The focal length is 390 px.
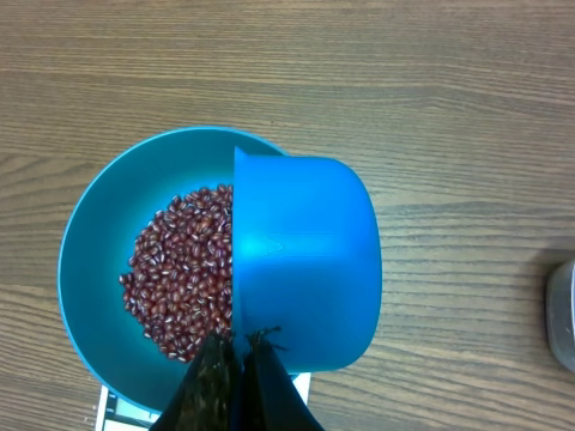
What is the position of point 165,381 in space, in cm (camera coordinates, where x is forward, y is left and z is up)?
(23.0, 7.4, -10.1)

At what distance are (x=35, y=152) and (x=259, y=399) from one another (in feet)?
1.23

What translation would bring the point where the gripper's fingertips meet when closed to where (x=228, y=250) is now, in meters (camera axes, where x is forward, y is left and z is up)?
(0.167, 0.030, 0.010)

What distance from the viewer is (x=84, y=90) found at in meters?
0.36

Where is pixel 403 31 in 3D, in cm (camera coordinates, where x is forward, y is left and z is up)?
(36.6, -10.5, 16.8)

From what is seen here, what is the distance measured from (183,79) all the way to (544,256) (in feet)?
1.11

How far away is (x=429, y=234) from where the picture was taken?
1.061 ft

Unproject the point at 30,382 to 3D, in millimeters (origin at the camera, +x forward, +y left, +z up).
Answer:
(296, 210, -137)

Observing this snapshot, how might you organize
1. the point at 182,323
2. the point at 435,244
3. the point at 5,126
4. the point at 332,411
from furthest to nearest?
the point at 5,126, the point at 435,244, the point at 332,411, the point at 182,323

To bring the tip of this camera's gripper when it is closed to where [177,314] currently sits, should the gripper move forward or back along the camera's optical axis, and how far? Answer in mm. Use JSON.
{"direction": "forward", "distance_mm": 161}

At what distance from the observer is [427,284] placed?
0.32 m

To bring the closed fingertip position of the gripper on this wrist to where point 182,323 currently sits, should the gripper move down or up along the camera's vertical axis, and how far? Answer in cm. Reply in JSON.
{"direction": "down", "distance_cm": 3.8}

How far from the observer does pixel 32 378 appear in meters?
0.30

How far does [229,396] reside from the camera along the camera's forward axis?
6.4cm

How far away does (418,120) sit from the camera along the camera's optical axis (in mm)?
346

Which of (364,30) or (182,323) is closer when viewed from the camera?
(182,323)

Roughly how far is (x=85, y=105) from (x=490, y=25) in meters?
0.38

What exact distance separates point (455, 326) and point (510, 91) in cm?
20.5

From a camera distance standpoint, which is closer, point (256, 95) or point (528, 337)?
point (528, 337)

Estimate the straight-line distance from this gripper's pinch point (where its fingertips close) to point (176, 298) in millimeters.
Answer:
176

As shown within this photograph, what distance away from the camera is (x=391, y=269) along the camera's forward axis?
31.7 cm

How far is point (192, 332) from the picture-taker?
0.25m

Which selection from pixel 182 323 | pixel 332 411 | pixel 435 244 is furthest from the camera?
pixel 435 244

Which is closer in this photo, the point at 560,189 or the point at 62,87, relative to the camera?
the point at 560,189

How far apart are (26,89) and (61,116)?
0.172ft

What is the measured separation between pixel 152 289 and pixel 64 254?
6.4 centimetres

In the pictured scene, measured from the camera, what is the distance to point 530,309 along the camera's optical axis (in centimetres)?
31.0
